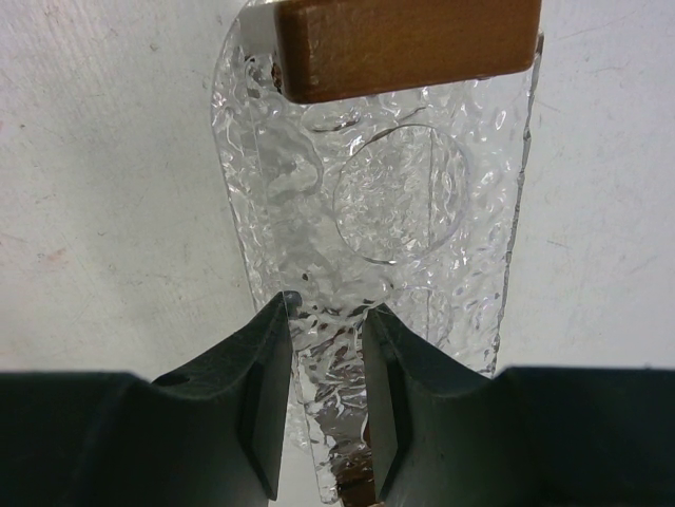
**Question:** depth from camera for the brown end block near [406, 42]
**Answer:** 8.4 centimetres

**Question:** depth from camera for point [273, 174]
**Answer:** 10.9 centimetres

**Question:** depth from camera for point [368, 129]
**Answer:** 11.0 centimetres

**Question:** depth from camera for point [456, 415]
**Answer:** 4.4 centimetres

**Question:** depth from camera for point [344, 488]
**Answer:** 17.3 centimetres

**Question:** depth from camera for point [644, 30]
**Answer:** 19.4 centimetres

